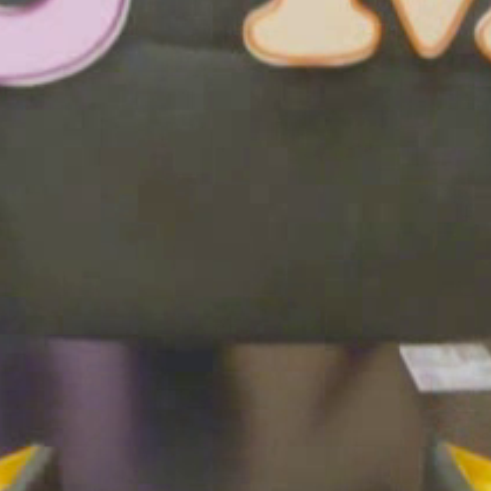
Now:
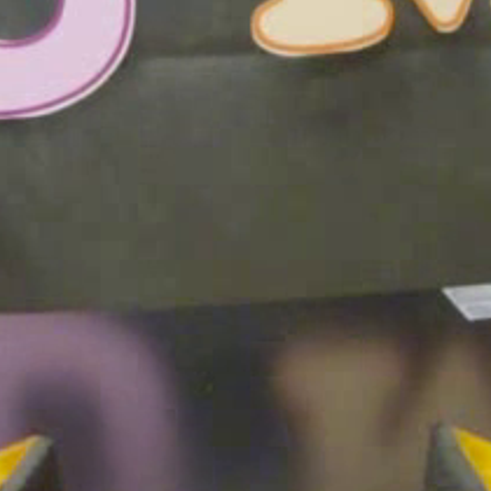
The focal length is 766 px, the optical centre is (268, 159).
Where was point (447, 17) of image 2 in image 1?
[431, 43]
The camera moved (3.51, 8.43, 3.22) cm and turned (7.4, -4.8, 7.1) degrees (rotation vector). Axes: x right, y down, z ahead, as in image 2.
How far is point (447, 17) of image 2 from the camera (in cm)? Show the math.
In image 1: (431, 43)
Lens distortion: too large to triangulate
Depth ≈ 63.2 cm
